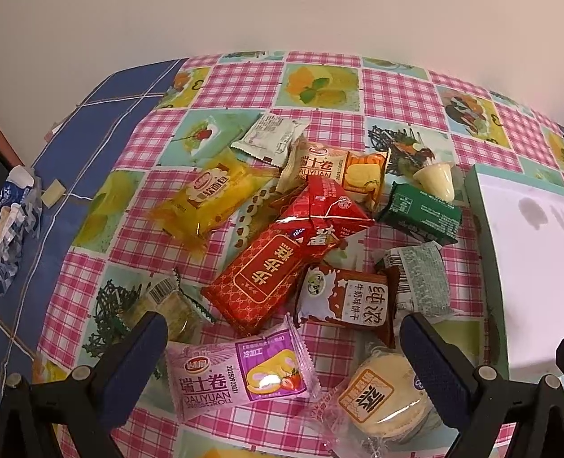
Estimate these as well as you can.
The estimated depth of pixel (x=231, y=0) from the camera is 35.0 centimetres.
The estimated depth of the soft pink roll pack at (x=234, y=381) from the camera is 15.2 centimetres.
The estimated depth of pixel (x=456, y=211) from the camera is 21.7 centimetres.
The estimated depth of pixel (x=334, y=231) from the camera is 20.6 centimetres.
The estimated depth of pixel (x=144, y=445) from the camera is 15.3 centimetres.
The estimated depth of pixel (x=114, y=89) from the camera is 44.4 centimetres.
